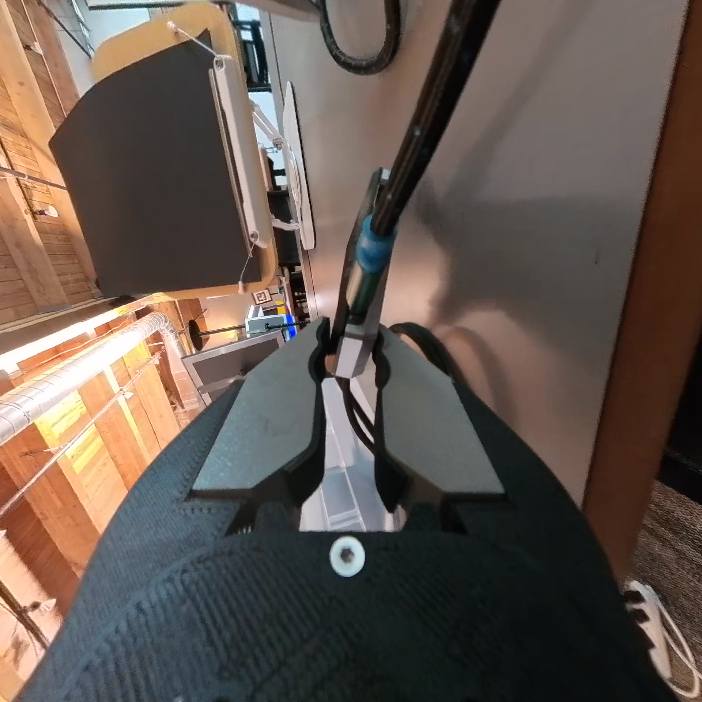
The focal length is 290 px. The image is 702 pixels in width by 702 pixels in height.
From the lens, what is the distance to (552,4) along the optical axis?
75mm

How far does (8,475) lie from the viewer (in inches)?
105.04

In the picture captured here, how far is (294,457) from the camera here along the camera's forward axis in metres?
0.070

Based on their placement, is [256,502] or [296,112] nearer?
[256,502]

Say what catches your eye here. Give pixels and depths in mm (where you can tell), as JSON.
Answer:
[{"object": "grey table", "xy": [513, 190], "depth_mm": 98}, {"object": "dark switch", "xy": [353, 252]}, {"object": "blue collar", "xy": [374, 246], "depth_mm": 84}]

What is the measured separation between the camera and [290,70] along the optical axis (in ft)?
1.342

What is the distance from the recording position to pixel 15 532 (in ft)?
8.631

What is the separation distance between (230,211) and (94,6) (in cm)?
72.3

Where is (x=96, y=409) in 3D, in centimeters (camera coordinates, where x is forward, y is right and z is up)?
(384.8, -332.7, -76.2)

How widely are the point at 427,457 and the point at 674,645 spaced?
1.308m

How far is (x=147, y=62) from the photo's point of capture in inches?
14.74

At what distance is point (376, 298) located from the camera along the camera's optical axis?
0.110 m

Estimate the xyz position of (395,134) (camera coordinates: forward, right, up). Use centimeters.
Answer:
(16.5, 2.5, 12.1)

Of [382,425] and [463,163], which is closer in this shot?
[382,425]

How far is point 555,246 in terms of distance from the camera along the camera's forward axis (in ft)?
0.288

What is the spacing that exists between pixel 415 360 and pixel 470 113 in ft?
0.308

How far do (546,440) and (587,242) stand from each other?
0.219 feet

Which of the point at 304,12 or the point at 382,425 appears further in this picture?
the point at 304,12
